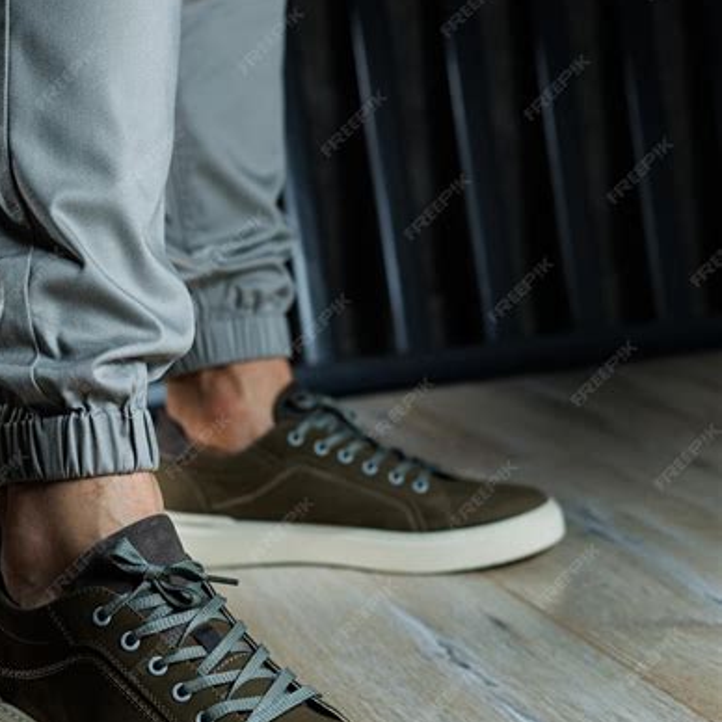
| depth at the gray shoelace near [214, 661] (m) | 1.31 |
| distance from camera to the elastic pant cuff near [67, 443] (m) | 1.32 |
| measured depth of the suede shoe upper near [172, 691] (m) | 1.30 |
